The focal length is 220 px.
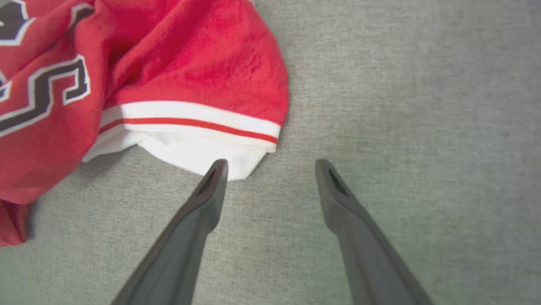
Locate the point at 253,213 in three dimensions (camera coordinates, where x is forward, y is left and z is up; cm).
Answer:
(12.9, 1.0, -3.6)

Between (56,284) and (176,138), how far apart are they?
0.556 ft

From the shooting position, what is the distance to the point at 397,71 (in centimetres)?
12.1

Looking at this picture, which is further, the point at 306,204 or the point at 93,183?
the point at 93,183

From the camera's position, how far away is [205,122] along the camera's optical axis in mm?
112

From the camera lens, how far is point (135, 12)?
0.340ft

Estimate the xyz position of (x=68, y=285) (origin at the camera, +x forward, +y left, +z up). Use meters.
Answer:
(0.159, 0.157, -0.104)

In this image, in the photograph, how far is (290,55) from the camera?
0.440ft

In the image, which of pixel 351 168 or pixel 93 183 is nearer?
pixel 351 168

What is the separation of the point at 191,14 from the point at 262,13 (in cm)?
5.6

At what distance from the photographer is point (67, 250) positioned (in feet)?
0.52

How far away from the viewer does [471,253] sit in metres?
0.11

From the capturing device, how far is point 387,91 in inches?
4.76

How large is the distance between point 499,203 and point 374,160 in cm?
6.5

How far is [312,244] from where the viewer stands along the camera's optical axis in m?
0.12

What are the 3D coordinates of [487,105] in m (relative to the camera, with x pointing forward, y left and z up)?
(0.111, -0.113, 0.024)

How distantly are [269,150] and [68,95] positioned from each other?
109 millimetres

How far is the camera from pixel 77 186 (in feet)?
0.52

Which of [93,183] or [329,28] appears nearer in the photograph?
[329,28]

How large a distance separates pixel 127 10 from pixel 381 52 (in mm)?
135

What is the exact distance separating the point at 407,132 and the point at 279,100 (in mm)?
71
